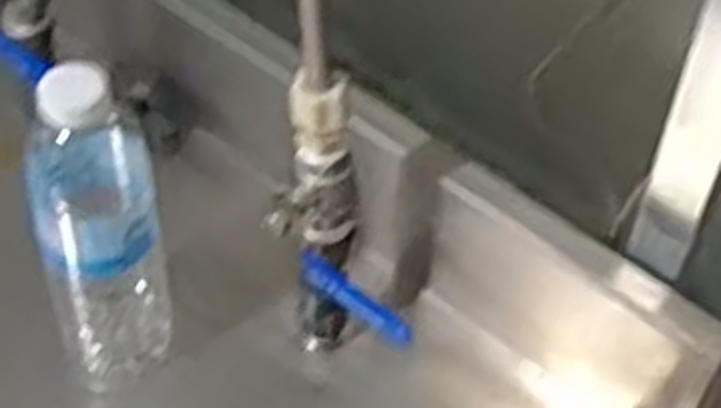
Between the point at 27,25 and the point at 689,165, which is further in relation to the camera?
the point at 27,25

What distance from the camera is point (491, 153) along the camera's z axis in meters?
0.81

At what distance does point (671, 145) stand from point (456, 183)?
4.70 inches

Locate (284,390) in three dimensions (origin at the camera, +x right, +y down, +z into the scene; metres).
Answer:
(-0.043, 0.106, 0.707)

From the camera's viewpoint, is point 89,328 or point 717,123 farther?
point 89,328

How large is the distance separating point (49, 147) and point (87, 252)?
0.06 m

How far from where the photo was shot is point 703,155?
0.60m

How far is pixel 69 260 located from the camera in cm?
61.9

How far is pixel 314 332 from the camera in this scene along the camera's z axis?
71.8 cm

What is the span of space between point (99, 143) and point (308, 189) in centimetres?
10.4

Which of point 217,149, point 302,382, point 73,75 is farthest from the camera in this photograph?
point 217,149

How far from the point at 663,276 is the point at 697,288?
0.02 metres

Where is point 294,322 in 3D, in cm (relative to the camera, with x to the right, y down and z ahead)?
(-3.9, 6.9, 72.3)

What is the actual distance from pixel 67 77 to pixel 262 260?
7.89 inches

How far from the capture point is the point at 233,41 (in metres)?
0.83

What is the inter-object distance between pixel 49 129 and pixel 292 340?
0.704 ft

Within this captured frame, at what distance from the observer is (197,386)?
70.2 centimetres

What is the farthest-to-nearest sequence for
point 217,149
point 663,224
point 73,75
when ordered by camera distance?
point 217,149 > point 663,224 > point 73,75

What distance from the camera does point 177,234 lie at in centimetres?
79.2

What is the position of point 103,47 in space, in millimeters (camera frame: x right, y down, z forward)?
(-173, -105, 831)

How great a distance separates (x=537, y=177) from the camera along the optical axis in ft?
2.67

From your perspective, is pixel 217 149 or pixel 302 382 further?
pixel 217 149

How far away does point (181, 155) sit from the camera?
2.656ft
